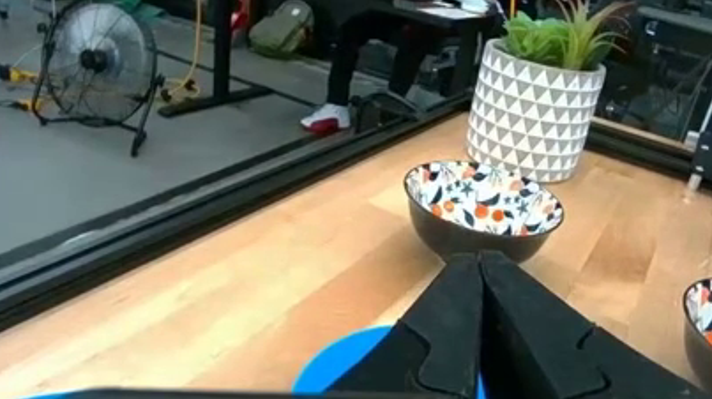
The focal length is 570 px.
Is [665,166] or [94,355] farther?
[665,166]

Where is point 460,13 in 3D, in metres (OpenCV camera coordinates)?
(0.369, -0.656, 1.964)

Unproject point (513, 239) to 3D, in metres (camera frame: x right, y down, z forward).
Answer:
(0.107, 0.027, 0.382)

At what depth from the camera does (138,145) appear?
7.619ft

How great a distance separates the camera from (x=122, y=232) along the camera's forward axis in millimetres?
405

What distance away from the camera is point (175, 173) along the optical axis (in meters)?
2.190

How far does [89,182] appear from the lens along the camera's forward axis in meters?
2.066

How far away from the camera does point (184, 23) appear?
3.801m

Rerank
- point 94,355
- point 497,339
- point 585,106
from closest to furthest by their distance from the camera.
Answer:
point 497,339 < point 94,355 < point 585,106

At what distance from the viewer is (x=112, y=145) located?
7.714 feet

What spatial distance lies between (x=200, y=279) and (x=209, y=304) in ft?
0.088

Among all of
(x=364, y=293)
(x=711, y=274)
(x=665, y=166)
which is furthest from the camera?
(x=665, y=166)

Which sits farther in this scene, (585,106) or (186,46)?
(186,46)

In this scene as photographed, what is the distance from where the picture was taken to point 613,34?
56.6 cm

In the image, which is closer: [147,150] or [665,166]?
[665,166]

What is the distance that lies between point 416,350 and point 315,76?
11.227 feet

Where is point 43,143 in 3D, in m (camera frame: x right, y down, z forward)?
(-1.190, -0.216, 2.294)

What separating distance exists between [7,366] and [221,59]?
268.7 cm

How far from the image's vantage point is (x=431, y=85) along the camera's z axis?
2.728 meters

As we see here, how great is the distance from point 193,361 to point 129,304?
0.066 m

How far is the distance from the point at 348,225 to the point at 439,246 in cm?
9.6

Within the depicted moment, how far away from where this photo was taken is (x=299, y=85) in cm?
322.1

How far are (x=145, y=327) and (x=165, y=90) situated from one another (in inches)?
107.25
